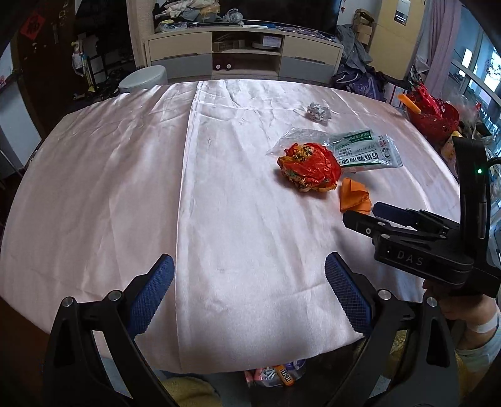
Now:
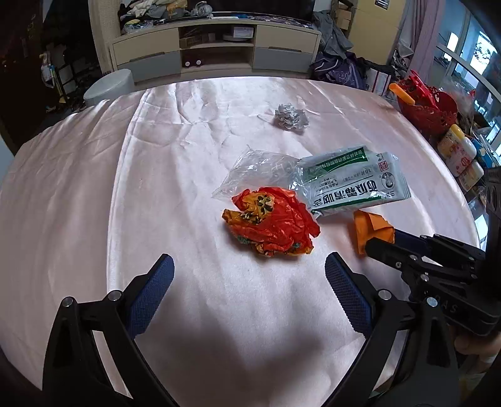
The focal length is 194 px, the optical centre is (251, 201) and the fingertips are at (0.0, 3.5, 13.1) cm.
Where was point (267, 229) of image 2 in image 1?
[309, 166]
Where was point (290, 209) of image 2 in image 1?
[323, 155]
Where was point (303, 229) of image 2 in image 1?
[331, 169]
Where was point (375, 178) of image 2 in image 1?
[377, 151]
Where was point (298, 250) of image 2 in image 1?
[327, 185]
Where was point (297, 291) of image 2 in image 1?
[326, 216]
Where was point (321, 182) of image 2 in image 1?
[340, 151]
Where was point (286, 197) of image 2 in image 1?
[320, 148]
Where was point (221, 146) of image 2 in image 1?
[269, 126]
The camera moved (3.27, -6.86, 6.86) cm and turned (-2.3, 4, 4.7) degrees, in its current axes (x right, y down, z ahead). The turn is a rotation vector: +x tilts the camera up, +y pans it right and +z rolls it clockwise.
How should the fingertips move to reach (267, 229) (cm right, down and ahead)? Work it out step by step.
In image 1: (309, 166)
Lens distortion: small
Without the rotation = (309, 166) rotated by (2.3, -4, -4.7) degrees = (292, 155)
Disparity in y = 155 - 229 = -74 px
Pixels from centre = 155 - 201 = -46 px
Depth = (focal length * move down - pixels from centre * move ahead) / disparity = (194 * (-6.86) - (-46) * 6.86) / (-74) = (-1330.84 - (-315.56)) / (-74) = -1015.28 / (-74) = 13.7 cm
Right of the camera = (x - centre x) * depth / focal length = (267 - 251) * 13.7 / 194 = 1.1 cm
Down from the camera = (y - centre y) * depth / focal length = (229 - 201) * 13.7 / 194 = 2.0 cm
From the fingertips = (right, down, depth) - fingertips = (1.1, 2.0, 13.7) - (0.0, 3.5, 13.1) = (1.1, -1.5, 0.6) cm
Between the fingers? maybe
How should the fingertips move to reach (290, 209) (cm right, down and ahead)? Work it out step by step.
In image 1: (323, 155)
Lens distortion: too large to triangulate
Depth ~ 12.7 cm
Right of the camera = (x - centre x) * depth / focal length = (290 - 251) * 12.7 / 194 = 2.6 cm
Down from the camera = (y - centre y) * depth / focal length = (209 - 201) * 12.7 / 194 = 0.5 cm
From the fingertips = (right, down, depth) - fingertips = (2.6, 0.5, 12.7) - (0.0, 3.5, 13.1) = (2.6, -3.0, -0.4) cm
Between the fingers? no
